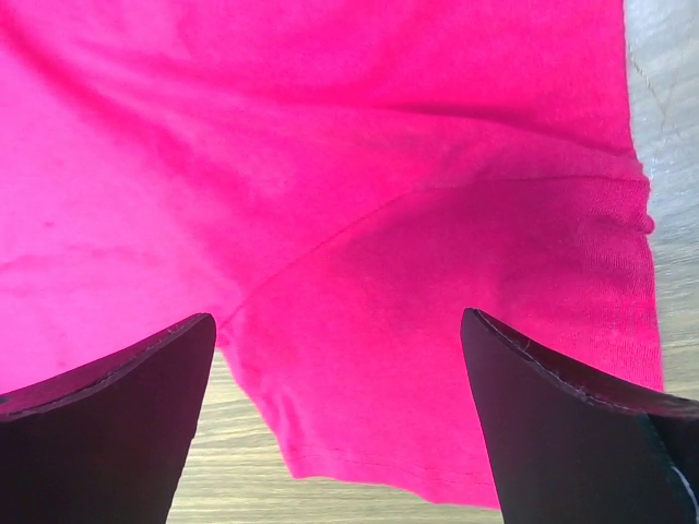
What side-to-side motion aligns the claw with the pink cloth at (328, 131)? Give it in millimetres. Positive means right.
-4
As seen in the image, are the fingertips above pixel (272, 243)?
no
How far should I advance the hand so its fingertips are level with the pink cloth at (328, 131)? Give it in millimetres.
70
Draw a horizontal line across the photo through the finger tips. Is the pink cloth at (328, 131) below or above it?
above
